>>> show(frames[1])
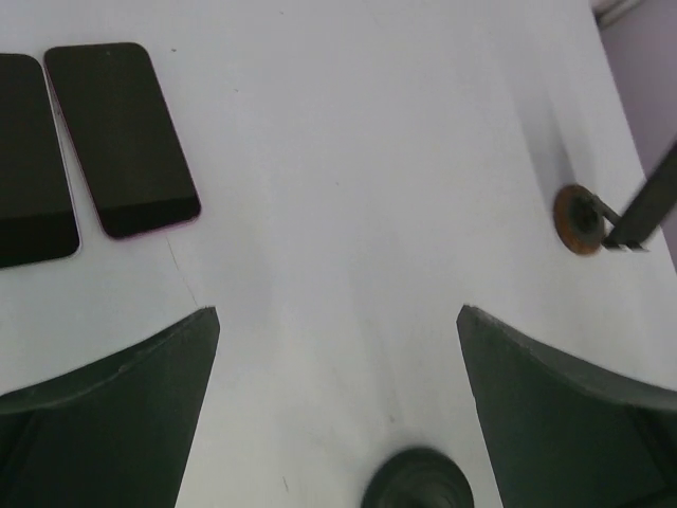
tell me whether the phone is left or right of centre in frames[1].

left

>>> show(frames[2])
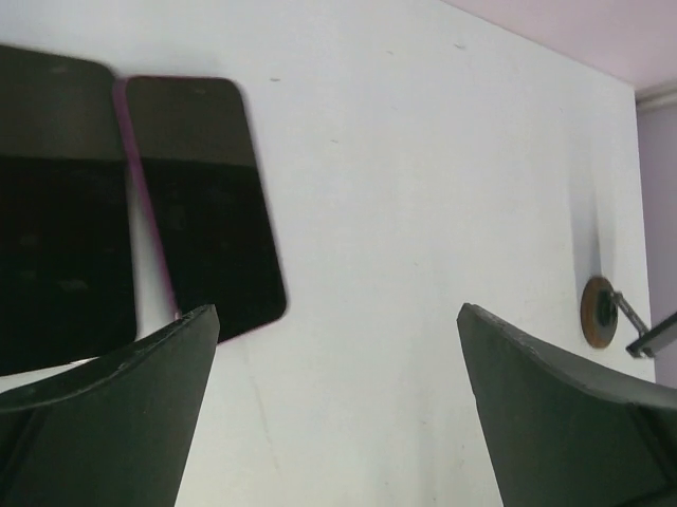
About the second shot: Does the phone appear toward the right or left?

left

